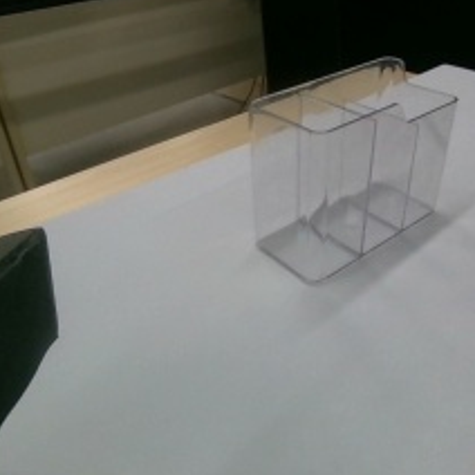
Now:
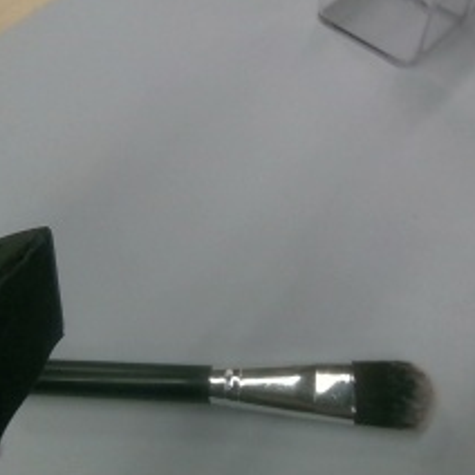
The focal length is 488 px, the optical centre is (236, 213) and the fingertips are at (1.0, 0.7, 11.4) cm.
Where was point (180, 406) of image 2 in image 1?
out of view
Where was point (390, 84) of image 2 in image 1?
[299, 295]
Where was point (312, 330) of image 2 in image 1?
out of view
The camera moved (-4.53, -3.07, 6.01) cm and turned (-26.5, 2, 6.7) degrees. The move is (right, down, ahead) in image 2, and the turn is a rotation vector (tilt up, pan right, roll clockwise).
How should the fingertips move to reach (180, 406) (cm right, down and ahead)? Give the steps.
Same point in image 1: out of view, so can't triangulate
Depth ≈ 16.4 cm
Right of the camera = (x - centre x) × depth / focal length = (180 - 236) × 16.4 / 488 = -1.9 cm
Down from the camera = (y - centre y) × depth / focal length = (406 - 213) × 16.4 / 488 = 6.5 cm
Offset = (right, down, depth) - fingertips = (-1.9, 6.5, 16.4) - (1.0, 0.7, 11.4) = (-2.9, 5.8, 5.0) cm
If I closed now, would that point be between the fingertips? no
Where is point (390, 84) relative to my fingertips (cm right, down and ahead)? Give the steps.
Same point in image 1: (299, 295)
Lens distortion: small
Corrected for the turn = (299, 295) rotated by (26.5, -2, -6.7) degrees = (279, 57)
Parallax in x = 279 - 390 = -111 px
Pixels from centre = 279 - 236 = 43 px
Depth = (focal length × move right - pixels from centre × move ahead) / parallax = (488 × (-4.53) - 43 × 6.01) / (-111) = (-2210.64 - 258.43) / (-111) = -2469.07 / (-111) = 22.2 cm
Right of the camera = (x - centre x) × depth / focal length = (390 - 236) × 22.2 / 488 = 7.0 cm
Down from the camera = (y - centre y) × depth / focal length = (84 - 213) × 22.2 / 488 = -5.9 cm
Offset = (right, down, depth) - fingertips = (7.0, -5.9, 22.2) - (1.0, 0.7, 11.4) = (6.0, -6.6, 10.8) cm
If I closed now, would that point be between the fingertips? no
